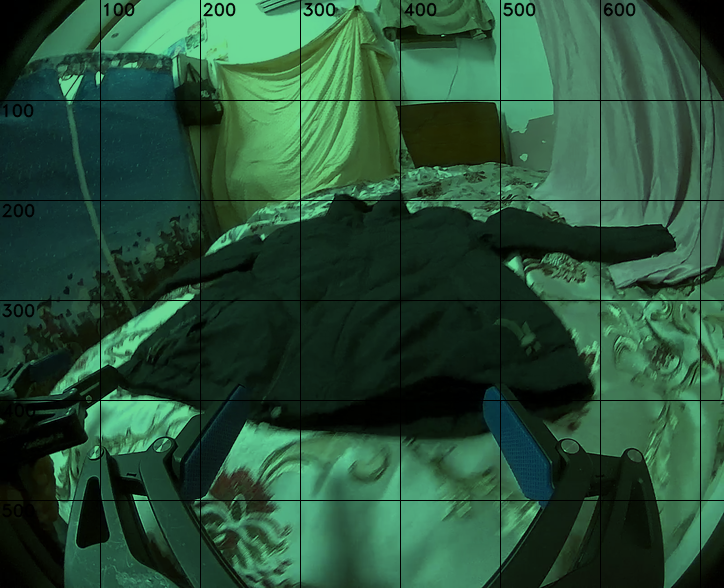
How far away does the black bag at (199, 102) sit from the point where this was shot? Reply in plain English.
The distance from the camera to the black bag at (199, 102) is 103.6 cm.
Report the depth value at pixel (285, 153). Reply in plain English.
In camera coordinates, pixel (285, 153) has a depth of 134.6 cm.
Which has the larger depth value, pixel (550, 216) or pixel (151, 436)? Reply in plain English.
In this photo, of pixel (550, 216) and pixel (151, 436), the more distant one is pixel (550, 216).
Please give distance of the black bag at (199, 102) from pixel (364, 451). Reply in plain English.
From the black bag at (199, 102) to pixel (364, 451) it is 177.0 cm.
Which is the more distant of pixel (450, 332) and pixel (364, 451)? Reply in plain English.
Of the pair pixel (450, 332) and pixel (364, 451), the one farther out is pixel (450, 332).
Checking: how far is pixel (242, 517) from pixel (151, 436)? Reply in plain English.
Between pixel (242, 517) and pixel (151, 436), the distance is 10.4 cm.
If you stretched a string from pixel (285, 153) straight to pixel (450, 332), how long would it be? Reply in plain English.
A string stretched from pixel (285, 153) to pixel (450, 332) would measure 150.5 cm.
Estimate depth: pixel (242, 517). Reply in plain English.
The estimated depth of pixel (242, 517) from the camera is 10.1 cm.
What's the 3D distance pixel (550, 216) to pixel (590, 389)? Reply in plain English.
The direct distance between pixel (550, 216) and pixel (590, 389) works out to 62.3 cm.
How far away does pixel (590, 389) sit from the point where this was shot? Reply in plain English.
Relative to the camera, pixel (590, 389) sits at a depth of 13.5 cm.
